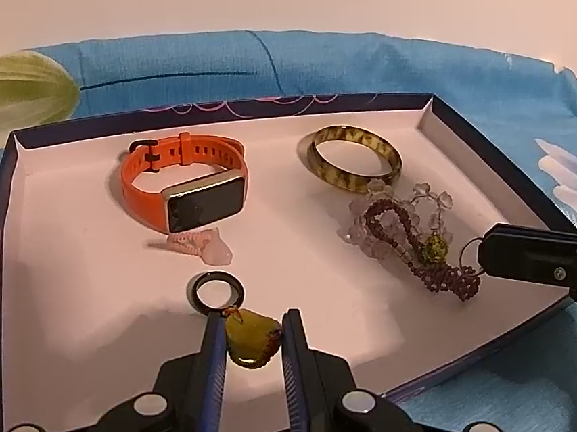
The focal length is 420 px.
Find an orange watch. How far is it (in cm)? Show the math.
Pixel: (211, 199)
Endpoints: (122, 192), (246, 171)
Apparent size = sqrt((246 - 122)**2 + (192 - 171)**2) = 126 px
Real size ~ 6.0 cm
Depth = focal length * real size / apparent size = 420 * 6.0 / 126 = 20.0 cm
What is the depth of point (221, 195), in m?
0.198
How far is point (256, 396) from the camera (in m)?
0.145
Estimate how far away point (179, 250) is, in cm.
19.1
